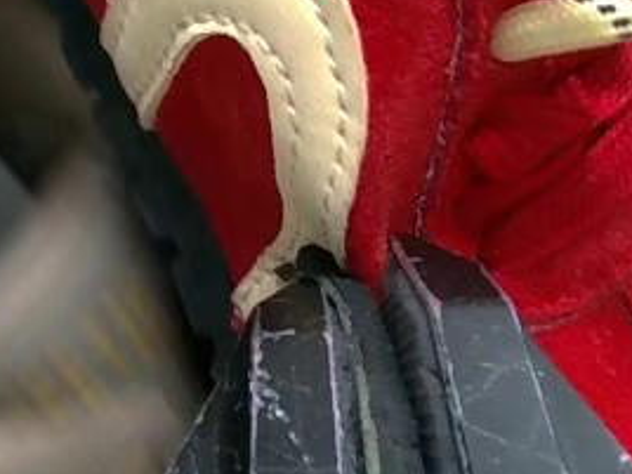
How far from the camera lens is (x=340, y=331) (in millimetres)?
79

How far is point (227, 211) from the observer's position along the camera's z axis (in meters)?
0.103

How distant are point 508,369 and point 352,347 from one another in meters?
0.014

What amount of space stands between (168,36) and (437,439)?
0.177 feet

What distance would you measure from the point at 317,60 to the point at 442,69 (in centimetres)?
1.2

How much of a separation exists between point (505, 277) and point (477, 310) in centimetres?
2.8

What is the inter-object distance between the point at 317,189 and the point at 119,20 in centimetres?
3.2

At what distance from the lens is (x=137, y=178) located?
0.381ft

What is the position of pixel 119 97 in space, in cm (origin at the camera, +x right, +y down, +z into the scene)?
(-2.4, -1.7, 11.3)

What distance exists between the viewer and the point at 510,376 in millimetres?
69

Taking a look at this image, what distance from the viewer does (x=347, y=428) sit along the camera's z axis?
67 mm

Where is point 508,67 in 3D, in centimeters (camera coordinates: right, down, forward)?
(1.8, -1.6, 8.7)

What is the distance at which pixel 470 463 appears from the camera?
0.063 meters

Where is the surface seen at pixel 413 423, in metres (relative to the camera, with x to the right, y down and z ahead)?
(0.007, 0.014, 0.070)

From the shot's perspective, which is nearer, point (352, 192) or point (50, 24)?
point (352, 192)

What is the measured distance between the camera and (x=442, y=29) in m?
0.083

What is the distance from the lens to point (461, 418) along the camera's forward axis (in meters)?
0.066

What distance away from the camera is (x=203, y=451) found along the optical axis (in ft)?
0.222
